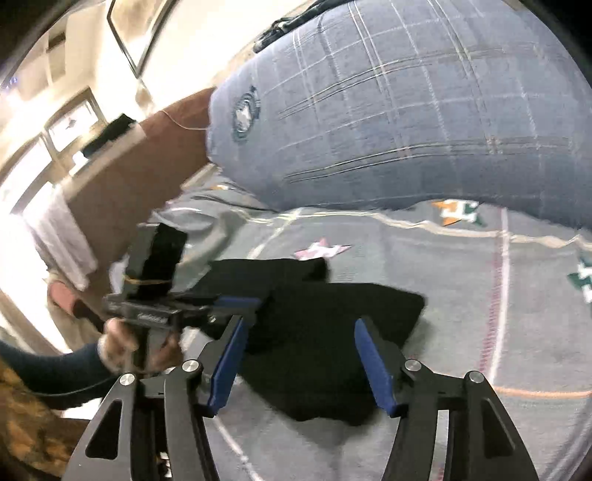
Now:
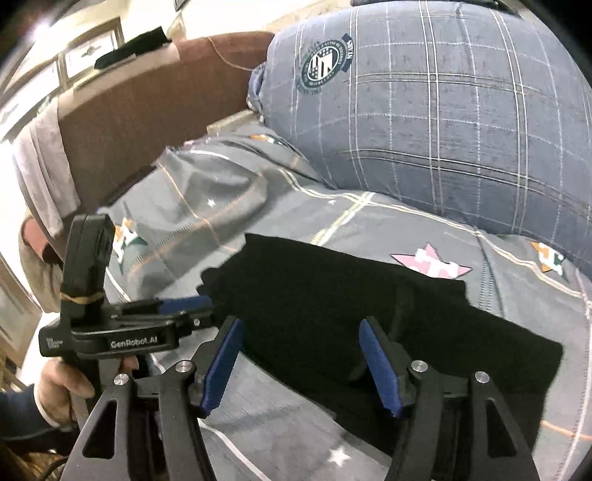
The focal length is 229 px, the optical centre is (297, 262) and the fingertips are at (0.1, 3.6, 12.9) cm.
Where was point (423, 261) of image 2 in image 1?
[312, 251]
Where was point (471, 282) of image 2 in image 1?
[345, 256]
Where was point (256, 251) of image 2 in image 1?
[216, 273]
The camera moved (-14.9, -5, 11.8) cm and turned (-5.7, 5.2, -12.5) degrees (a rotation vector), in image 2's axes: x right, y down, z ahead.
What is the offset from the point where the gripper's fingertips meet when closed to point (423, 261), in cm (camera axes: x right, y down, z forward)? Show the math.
In image 1: (312, 251)
Lens distortion: too large to triangulate
Depth ≈ 24.4 cm
Right of the camera ≈ 15.0 cm
Down from the camera ≈ -0.1 cm
From the fingertips = (right, down, depth) − fingertips = (15.0, -0.1, 24.4) − (0.1, 3.6, 12.9) = (14.9, -3.7, 11.5) cm
Between the fingers? no
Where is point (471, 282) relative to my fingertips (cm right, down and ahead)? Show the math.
In image 1: (345, 256)
Lens distortion: too large to triangulate
Depth ≈ 20.2 cm
Right of the camera ≈ 19.7 cm
Down from the camera ≈ 2.2 cm
From the fingertips = (right, down, depth) − fingertips = (19.7, 2.2, 20.2) − (0.1, 3.6, 12.9) = (19.6, -1.4, 7.3) cm
Between the fingers? no
